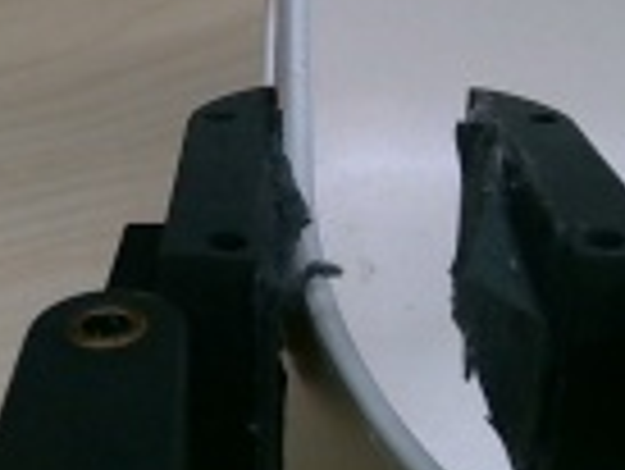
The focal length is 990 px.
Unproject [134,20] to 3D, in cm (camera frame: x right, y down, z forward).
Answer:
(-5.7, -6.9, 31.2)

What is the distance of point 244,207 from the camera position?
8.5cm

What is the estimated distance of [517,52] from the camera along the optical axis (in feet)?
0.876

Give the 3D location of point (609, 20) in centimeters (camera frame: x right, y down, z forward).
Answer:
(8.1, -5.9, 26.8)

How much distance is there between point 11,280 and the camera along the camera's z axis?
249 mm

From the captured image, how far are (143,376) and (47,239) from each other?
0.649 ft

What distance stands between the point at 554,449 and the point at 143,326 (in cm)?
3.6

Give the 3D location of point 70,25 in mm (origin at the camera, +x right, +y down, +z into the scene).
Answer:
(-76, -66, 306)

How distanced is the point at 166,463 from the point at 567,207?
0.042 meters

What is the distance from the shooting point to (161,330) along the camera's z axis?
73 mm

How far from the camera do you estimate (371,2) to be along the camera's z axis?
25.0cm

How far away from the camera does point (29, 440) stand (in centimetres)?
6.3

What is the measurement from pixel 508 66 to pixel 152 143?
10.2cm

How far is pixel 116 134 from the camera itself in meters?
0.282

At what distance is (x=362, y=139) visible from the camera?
27.0cm

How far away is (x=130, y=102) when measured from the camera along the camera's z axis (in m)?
0.290
